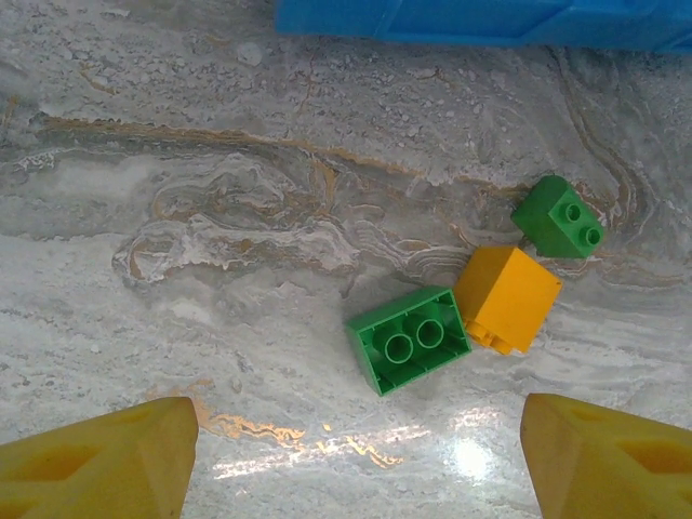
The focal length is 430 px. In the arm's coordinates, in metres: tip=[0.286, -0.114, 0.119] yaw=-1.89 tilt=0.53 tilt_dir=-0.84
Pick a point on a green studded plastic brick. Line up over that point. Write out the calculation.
Green studded plastic brick: pixel (410, 341)
Going straight down, the gripper lands at: (293, 338)
Gap right in the image ≈ 0.048 m
Gap up in the image ≈ 0.000 m
Image right, in the arm's axes = (cos(yaw), sin(yaw)) = (cos(-1.89), sin(-1.89)) = (-0.314, -0.949)
Image up, in the arm's axes = (-sin(yaw), cos(yaw)) = (0.949, -0.314)
Move = gap right · image right + gap up · image up = 0.048 · (-0.314, -0.949) + 0.000 · (0.949, -0.314) = (-0.015, -0.046) m
Goal = tip + move = (0.286, -0.114) + (-0.015, -0.046) = (0.271, -0.160) m
Length of the move = √((-0.015)² + (-0.046)²) = 0.048 m
Lined up already (within 0.02 m)? 0.048 ≥ 0.02, so no
